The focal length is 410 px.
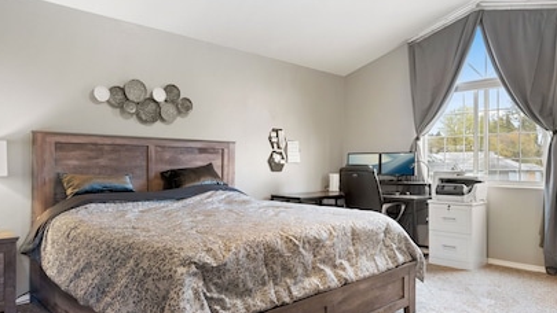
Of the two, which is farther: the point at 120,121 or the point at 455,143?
the point at 455,143

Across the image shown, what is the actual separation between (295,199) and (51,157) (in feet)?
8.17

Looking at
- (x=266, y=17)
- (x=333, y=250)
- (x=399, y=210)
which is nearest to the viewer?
(x=333, y=250)

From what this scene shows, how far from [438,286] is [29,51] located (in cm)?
397

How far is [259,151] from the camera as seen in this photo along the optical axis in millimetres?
4965

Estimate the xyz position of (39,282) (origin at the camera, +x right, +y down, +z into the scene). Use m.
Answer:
(-1.81, 0.95, 3.03)

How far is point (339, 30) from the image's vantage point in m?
4.66

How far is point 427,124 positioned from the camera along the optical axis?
16.4 ft

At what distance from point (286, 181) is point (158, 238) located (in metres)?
3.38

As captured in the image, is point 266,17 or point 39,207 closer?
point 39,207

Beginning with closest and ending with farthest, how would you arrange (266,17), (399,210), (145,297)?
(145,297) → (266,17) → (399,210)

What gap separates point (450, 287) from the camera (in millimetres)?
3626

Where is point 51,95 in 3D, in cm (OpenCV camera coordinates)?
(-188, -51, 335)

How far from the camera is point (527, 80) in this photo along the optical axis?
4.23 m

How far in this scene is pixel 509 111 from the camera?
454 centimetres

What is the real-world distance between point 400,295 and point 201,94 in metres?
2.79

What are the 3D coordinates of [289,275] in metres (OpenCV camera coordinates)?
(0.05, 0.61, 2.11)

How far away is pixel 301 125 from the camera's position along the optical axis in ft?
17.9

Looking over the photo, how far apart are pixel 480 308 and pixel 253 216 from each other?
1893mm

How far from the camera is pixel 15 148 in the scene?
3169 mm

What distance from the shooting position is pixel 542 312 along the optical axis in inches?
120

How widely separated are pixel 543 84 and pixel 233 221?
3.57 m

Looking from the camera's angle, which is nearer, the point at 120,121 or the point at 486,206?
the point at 120,121
